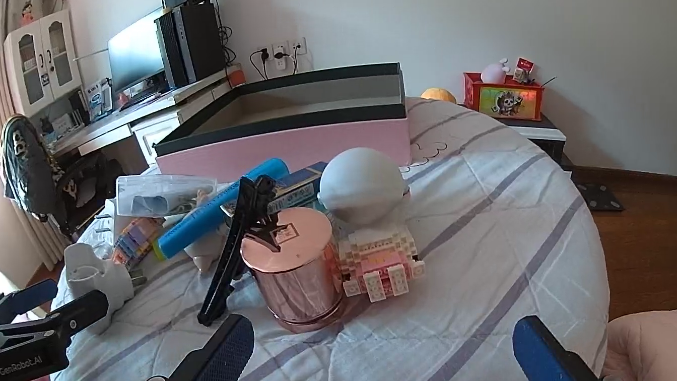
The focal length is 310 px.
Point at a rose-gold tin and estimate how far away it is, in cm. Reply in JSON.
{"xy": [296, 269], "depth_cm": 13.3}
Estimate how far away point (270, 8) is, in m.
1.118
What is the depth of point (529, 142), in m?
0.311
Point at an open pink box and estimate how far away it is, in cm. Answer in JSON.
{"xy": [296, 127], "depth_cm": 26.2}
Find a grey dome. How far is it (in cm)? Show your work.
Pixel: (362, 185)
Endpoints: (333, 158), (387, 212)
Size in pixels = √((387 - 333)² + (212 - 158)²) = 76 px
Physical size ≈ 4.2 cm
Depth = focal length · physical size / size in pixels = 310 · 4.2 / 76 = 17.1 cm
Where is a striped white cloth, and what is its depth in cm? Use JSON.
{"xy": [437, 365], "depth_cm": 13.2}
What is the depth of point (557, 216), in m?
0.204
